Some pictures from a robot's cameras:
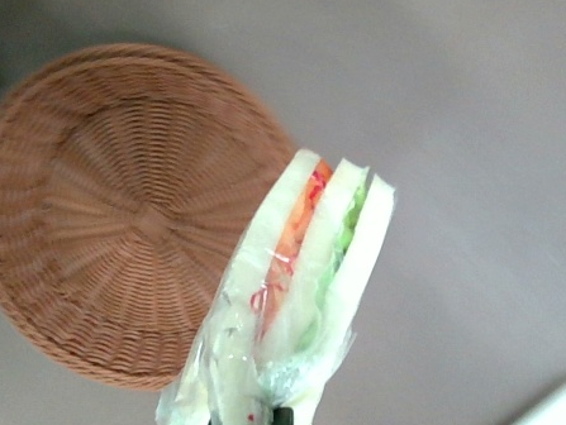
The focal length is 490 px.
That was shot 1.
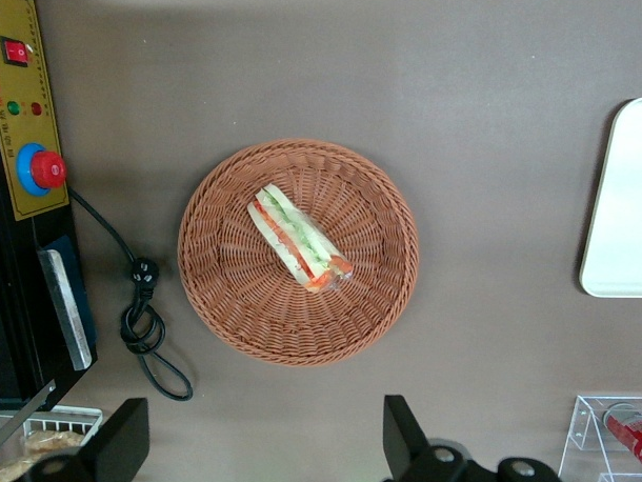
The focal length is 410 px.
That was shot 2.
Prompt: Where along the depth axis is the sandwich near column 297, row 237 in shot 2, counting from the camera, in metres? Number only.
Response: 0.462

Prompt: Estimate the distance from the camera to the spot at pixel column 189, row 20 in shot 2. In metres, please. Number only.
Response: 0.483

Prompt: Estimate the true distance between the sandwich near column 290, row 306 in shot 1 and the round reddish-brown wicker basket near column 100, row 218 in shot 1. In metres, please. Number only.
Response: 0.363

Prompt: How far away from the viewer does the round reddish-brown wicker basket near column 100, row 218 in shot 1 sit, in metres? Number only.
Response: 0.470

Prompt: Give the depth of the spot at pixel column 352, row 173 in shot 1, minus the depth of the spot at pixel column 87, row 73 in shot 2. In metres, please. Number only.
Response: -0.316

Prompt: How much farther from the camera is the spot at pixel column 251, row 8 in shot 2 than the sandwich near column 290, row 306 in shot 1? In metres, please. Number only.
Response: 0.329

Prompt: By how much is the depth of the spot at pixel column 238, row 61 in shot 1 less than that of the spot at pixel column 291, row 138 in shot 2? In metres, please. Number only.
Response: 0.068

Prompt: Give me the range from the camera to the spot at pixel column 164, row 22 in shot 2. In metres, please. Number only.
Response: 0.483

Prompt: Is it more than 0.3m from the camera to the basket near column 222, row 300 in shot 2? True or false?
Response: true

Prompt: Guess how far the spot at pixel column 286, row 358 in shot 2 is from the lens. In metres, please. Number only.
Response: 0.535

